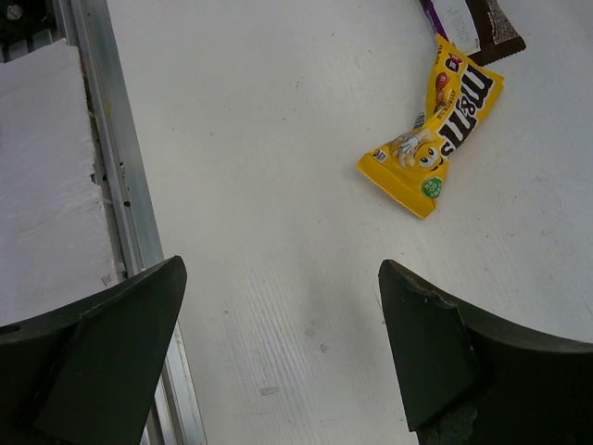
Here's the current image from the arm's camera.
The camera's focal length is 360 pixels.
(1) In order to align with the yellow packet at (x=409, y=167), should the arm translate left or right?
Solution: right
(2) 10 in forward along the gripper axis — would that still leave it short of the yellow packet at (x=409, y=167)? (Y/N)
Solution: N
